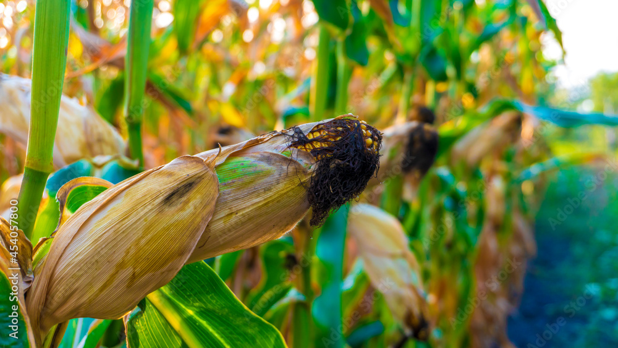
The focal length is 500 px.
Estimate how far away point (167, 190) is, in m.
0.281
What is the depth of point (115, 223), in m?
0.276
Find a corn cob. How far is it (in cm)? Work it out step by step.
Position in the image: (195, 215)
Edges: (29, 292), (378, 133)
Apparent size = √((378 - 29)² + (292 - 133)²) = 384 px
Physical size ≈ 21.7 cm
Depth = focal length · physical size / apparent size = 500 · 21.7 / 384 = 28.3 cm
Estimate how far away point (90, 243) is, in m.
0.274
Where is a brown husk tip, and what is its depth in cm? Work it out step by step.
Position in the image: (338, 162)
Edges: (317, 225), (353, 119)
Apparent size = √((353 - 317)² + (225 - 119)²) = 112 px
Physical size ≈ 6.7 cm
Depth = focal length · physical size / apparent size = 500 · 6.7 / 112 = 29.9 cm
